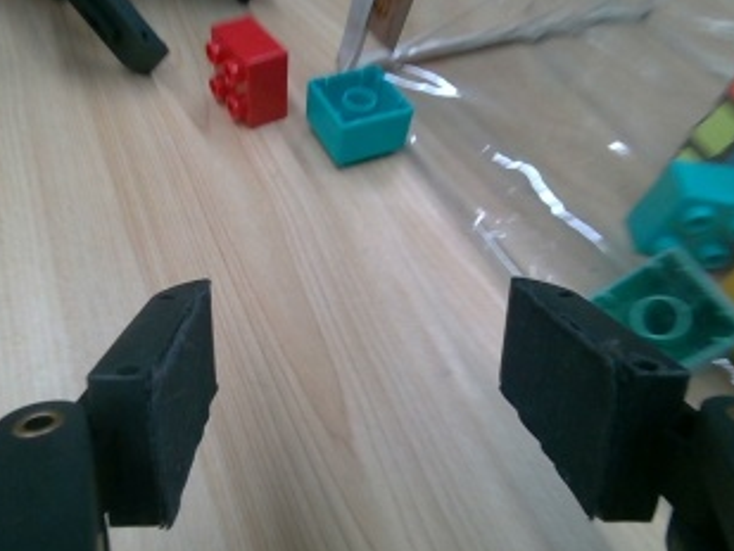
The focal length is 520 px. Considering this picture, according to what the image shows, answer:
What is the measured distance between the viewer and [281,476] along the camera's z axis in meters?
0.139

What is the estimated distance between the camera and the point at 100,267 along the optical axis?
167 mm

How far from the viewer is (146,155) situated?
0.656ft

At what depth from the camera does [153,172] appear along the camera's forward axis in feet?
0.641

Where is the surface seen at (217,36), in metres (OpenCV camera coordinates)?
(-0.060, -0.096, 0.203)

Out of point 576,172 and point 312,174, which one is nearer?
point 312,174

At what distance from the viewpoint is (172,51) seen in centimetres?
24.4

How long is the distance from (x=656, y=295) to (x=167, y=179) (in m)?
0.173

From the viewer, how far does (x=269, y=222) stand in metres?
0.189

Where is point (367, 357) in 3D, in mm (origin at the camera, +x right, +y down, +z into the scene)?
(0, 26, 163)

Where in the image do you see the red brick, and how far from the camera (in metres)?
(245, 72), 0.196 metres

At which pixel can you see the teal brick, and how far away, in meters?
[359, 115], 0.202 meters

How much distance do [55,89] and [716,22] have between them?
363 mm

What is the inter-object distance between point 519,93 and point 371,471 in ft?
0.641

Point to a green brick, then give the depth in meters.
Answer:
(671, 314), 0.164 meters

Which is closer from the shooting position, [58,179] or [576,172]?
[58,179]

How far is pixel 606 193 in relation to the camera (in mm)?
223

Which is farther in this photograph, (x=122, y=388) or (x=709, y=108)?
(x=709, y=108)

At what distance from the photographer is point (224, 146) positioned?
0.686 feet

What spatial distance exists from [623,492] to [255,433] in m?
0.096
